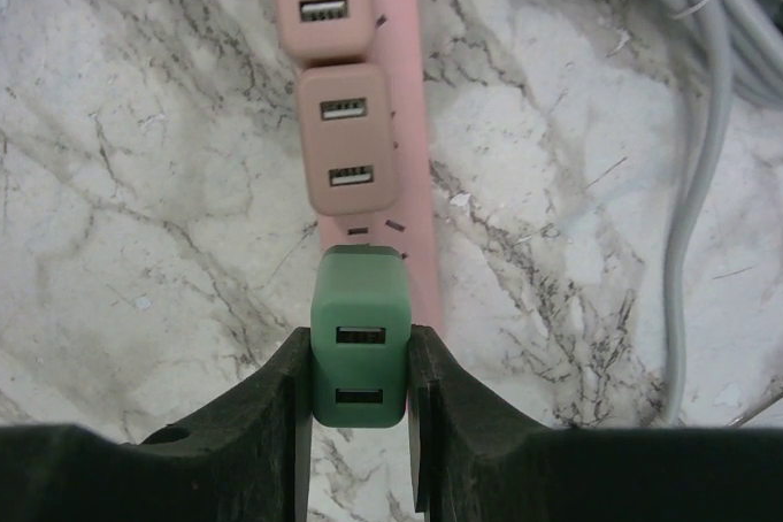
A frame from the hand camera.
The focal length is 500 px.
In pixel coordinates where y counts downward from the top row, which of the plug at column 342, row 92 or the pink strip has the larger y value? the pink strip
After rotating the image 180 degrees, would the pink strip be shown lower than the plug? no
